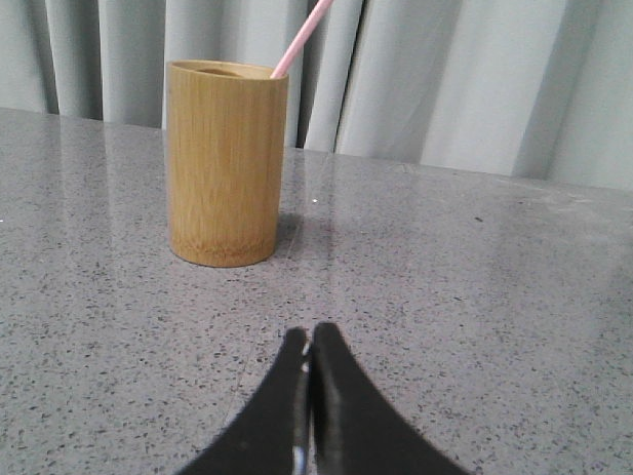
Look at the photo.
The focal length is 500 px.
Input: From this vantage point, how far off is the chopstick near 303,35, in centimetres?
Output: 33.0 centimetres
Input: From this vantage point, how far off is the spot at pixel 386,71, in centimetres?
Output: 63.7 centimetres
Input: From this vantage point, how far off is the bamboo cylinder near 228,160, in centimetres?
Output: 31.3 centimetres
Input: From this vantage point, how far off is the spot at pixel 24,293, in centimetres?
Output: 29.2 centimetres
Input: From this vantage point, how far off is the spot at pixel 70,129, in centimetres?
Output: 62.8 centimetres
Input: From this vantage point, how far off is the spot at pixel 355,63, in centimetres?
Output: 64.1 centimetres
